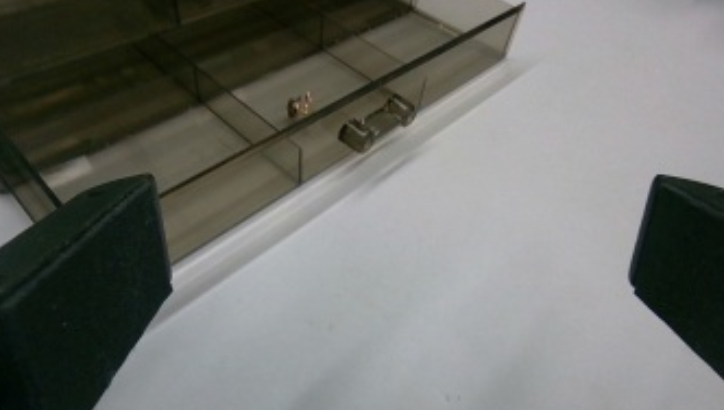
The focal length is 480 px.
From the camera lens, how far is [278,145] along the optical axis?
0.525 feet

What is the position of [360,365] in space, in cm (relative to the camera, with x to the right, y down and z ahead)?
(0.0, 4.6, 13.5)

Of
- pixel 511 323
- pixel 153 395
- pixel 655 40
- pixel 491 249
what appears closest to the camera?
pixel 153 395

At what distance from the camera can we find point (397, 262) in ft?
0.53

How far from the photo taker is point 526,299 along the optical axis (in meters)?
0.15

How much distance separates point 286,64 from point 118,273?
0.18 m

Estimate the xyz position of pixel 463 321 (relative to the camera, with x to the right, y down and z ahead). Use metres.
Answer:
(0.032, 0.036, 0.147)

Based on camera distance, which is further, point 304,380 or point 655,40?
point 655,40

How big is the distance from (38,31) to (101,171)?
51mm

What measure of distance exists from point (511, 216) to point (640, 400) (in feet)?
0.24

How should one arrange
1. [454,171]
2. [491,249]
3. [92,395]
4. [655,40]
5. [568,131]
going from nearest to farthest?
[92,395]
[491,249]
[454,171]
[568,131]
[655,40]

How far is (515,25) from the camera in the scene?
0.808ft

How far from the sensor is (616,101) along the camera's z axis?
0.24 m

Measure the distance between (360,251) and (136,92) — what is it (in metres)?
0.13

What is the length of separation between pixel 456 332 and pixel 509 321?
0.02m

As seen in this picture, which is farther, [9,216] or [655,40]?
[655,40]

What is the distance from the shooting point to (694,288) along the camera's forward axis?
7.4 cm

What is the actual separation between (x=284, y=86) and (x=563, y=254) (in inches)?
5.62

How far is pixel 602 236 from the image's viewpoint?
17.7 centimetres

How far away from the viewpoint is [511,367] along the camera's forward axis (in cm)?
13.7

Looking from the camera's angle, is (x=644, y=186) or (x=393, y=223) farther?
(x=644, y=186)

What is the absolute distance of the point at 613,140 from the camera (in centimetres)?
22.0

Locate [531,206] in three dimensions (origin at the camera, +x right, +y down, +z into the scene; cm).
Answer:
(6.7, 0.0, 18.6)
